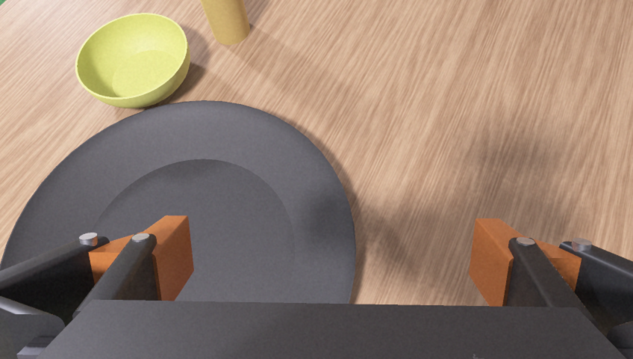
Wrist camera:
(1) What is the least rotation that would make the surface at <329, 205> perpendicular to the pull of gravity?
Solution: 27°.
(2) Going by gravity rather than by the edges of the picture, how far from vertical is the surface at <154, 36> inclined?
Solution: 38°.
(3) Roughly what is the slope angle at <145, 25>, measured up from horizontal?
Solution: 75°.
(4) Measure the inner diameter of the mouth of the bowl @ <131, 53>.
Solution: 9.3cm.
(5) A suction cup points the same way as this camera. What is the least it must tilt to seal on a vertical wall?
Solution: 64°.
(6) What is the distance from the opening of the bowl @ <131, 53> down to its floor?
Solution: 2.9cm.
